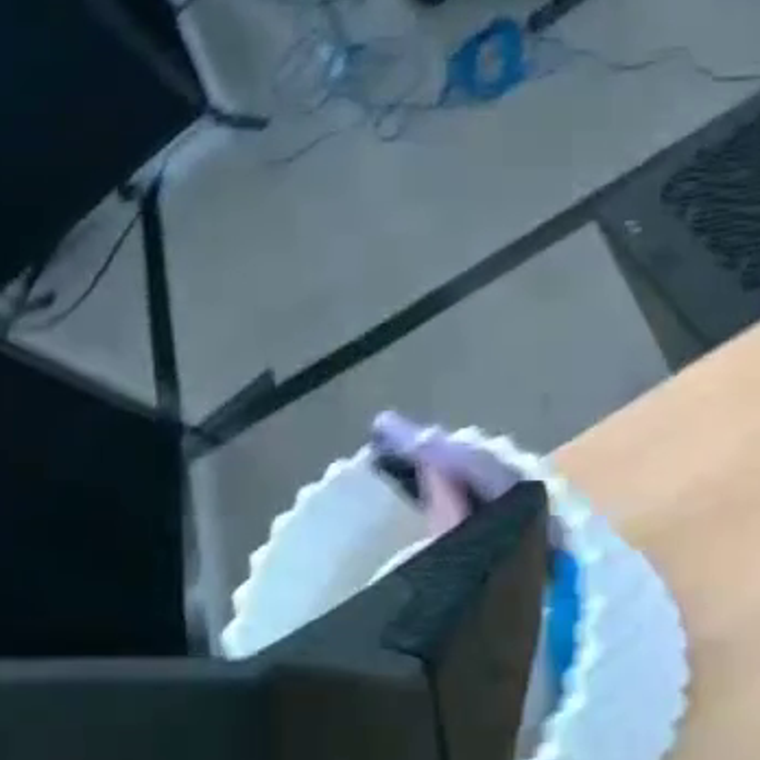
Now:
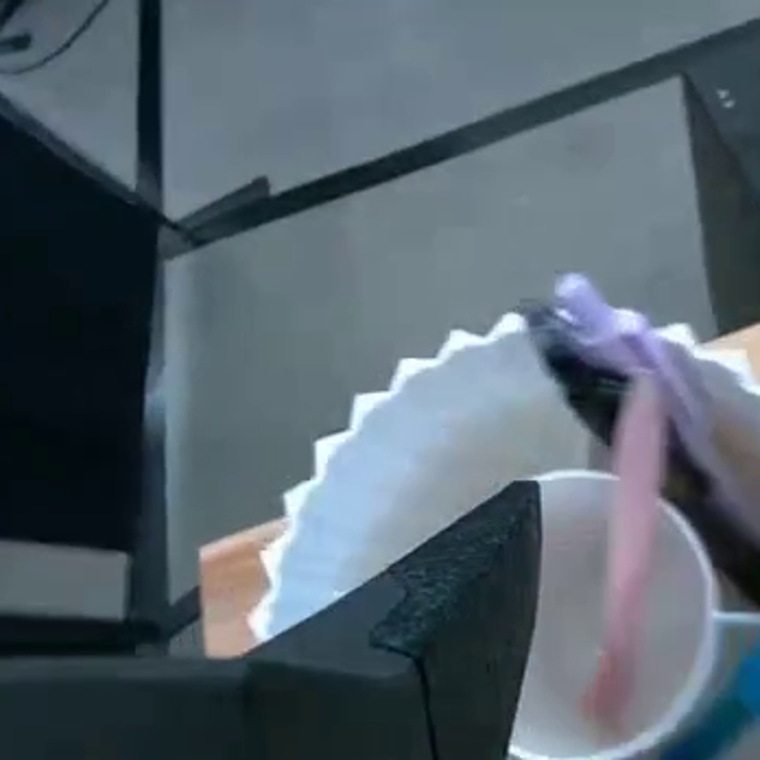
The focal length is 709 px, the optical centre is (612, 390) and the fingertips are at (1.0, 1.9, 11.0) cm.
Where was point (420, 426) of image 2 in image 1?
[326, 533]
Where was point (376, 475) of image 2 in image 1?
[301, 571]
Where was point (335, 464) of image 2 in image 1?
[266, 566]
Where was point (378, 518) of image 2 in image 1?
[313, 600]
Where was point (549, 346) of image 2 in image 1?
[378, 458]
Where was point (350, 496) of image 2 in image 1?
[283, 590]
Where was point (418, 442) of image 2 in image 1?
[329, 544]
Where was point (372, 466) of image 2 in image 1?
[296, 565]
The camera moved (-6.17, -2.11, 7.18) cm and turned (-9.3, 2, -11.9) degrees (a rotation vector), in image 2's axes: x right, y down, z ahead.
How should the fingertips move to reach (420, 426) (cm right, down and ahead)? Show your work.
Match in image 1: (326, 533)
Lens distortion: small
Corrected for the turn = (326, 533) rotated by (9.3, -2, 11.9) degrees = (289, 354)
Shift in x = 289 - 420 = -131 px
Pixels from centre = 289 - 612 = -323 px
Depth = (focal length × move right - pixels from centre × move ahead) / shift = (709 × (-6.17) - (-323) × 7.18) / (-131) = (-4374.53 - (-2319.14)) / (-131) = -2055.39 / (-131) = 15.7 cm
Right of the camera = (x - centre x) × depth / focal length = (420 - 612) × 15.7 / 709 = -4.3 cm
Down from the camera = (y - centre y) × depth / focal length = (426 - 390) × 15.7 / 709 = 0.8 cm
From the fingertips = (right, down, depth) - fingertips = (-4.3, 0.8, 15.7) - (1.0, 1.9, 11.0) = (-5.3, -1.1, 4.7) cm
Between the fingers? no
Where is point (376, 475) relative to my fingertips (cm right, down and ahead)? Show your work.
Match in image 1: (301, 571)
Lens distortion: small
Corrected for the turn = (301, 571) rotated by (9.3, -2, 11.9) degrees = (259, 386)
Shift in x = 259 - 376 = -117 px
Pixels from centre = 259 - 612 = -353 px
Depth = (focal length × move right - pixels from centre × move ahead) / shift = (709 × (-6.17) - (-353) × 7.18) / (-117) = (-4374.53 - (-2534.54)) / (-117) = -1839.99 / (-117) = 15.7 cm
Right of the camera = (x - centre x) × depth / focal length = (376 - 612) × 15.7 / 709 = -5.2 cm
Down from the camera = (y - centre y) × depth / focal length = (475 - 390) × 15.7 / 709 = 1.9 cm
From the fingertips = (right, down, depth) - fingertips = (-5.2, 1.9, 15.7) - (1.0, 1.9, 11.0) = (-6.2, 0.0, 4.7) cm
Between the fingers? no
